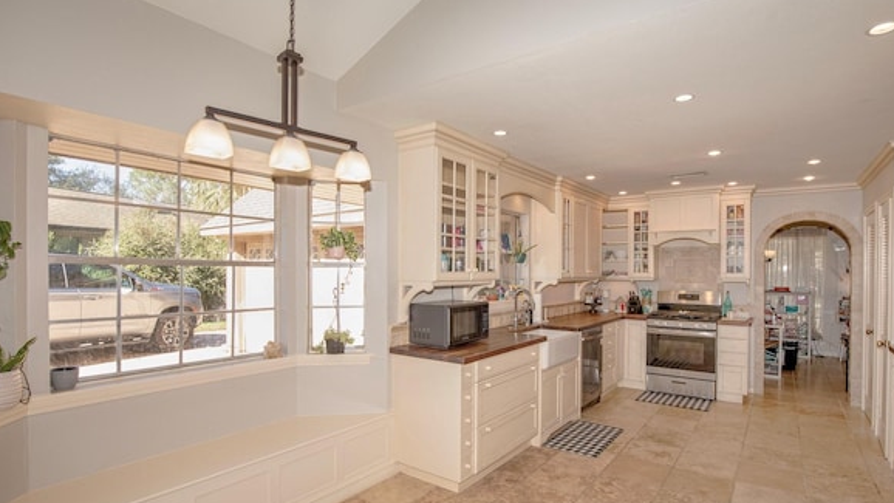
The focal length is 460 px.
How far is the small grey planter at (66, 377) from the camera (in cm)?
240.8
